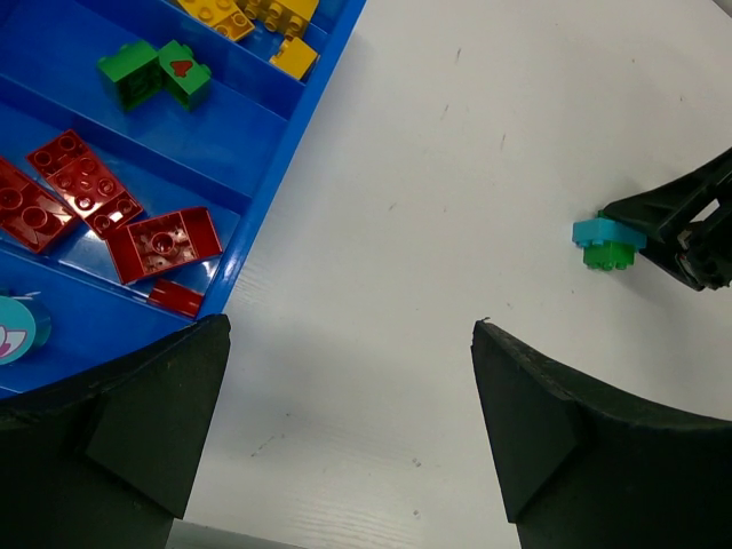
Q1. With the picture turned half a revolution, where would the green brick at column 130, row 73 lie relative to the gripper, left or right?
A1. right

Q2. Cropping away the half of the image with the green brick at column 130, row 73, which half would be kept, right or left?
A2. right

